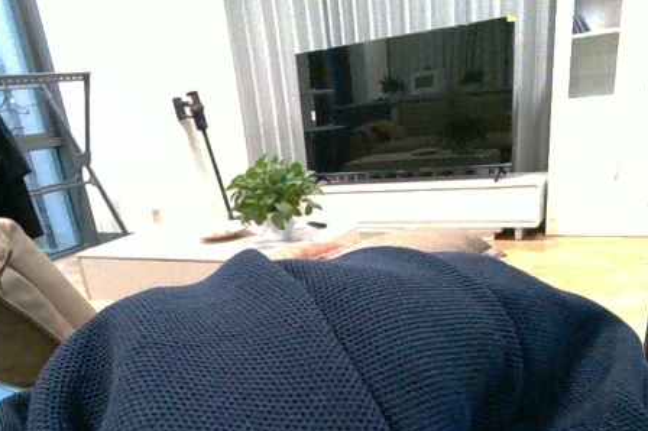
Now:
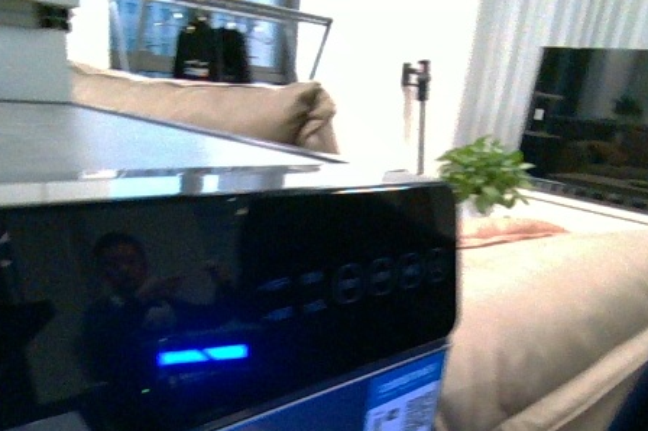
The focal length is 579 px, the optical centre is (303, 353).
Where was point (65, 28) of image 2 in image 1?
out of view
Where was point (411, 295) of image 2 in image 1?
out of view
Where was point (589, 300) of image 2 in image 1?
hidden
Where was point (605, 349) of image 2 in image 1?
hidden
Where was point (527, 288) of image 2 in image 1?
hidden
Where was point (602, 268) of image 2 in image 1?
hidden
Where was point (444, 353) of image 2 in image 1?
out of view
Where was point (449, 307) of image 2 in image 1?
out of view
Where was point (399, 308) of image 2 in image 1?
out of view
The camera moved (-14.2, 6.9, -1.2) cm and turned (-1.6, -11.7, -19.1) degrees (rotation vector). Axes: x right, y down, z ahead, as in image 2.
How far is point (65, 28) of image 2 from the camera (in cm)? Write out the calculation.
Match in image 1: out of view, so can't triangulate
Depth ≈ 68.1 cm
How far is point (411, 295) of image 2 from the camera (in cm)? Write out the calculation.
Match in image 1: out of view, so can't triangulate
Depth ≈ 31.4 cm
